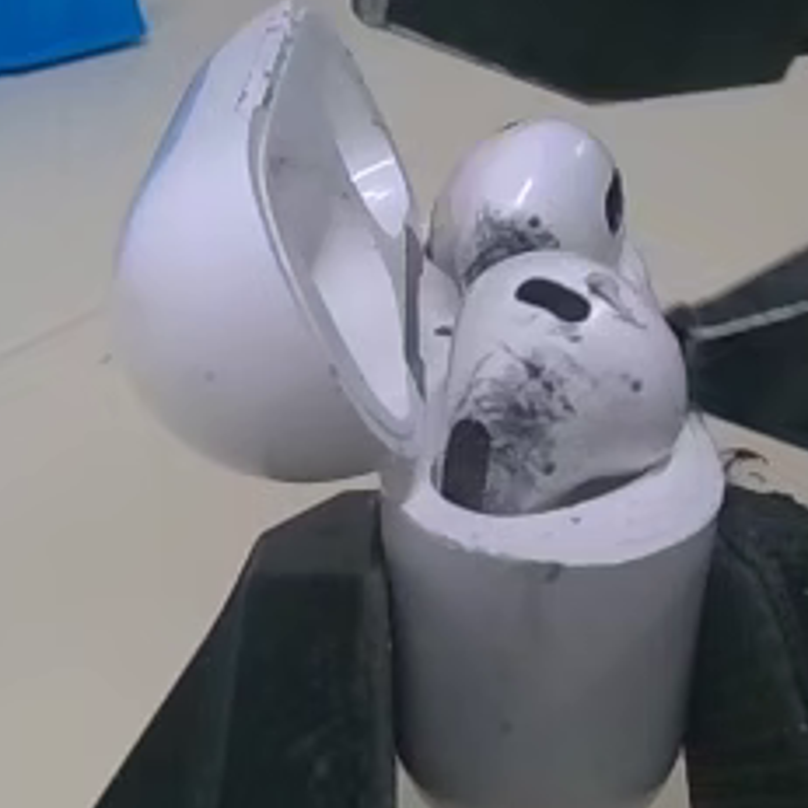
- I'm about to grab the earbud at (564, 393). How wide is it?
- 0.5 inches
- Find the depth of the earbud at (564, 393).
[A] 8.7 inches [B] 3.0 inches [C] 1.8 inches [D] 5.1 inches
- [B] 3.0 inches
